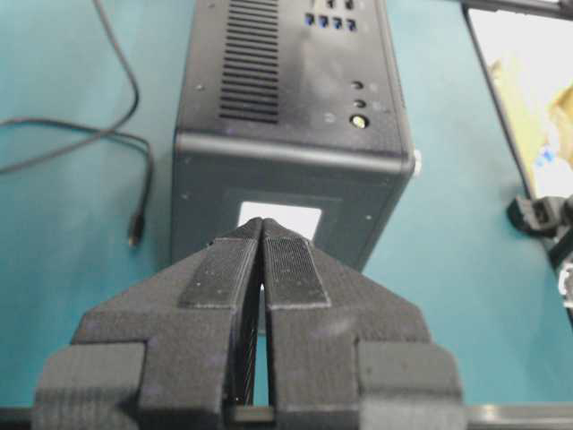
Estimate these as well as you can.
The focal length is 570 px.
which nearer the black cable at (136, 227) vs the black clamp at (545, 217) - the black cable
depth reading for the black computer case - 29.2 centimeters
